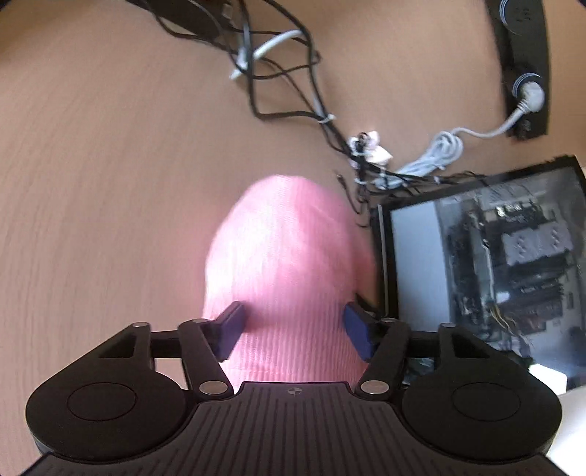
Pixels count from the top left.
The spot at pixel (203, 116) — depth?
8.4 inches

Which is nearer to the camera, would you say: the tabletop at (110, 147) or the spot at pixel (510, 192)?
the tabletop at (110, 147)

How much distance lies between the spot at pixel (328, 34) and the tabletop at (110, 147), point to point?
10.5 inches

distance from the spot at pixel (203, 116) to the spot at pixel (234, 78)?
3.0 inches

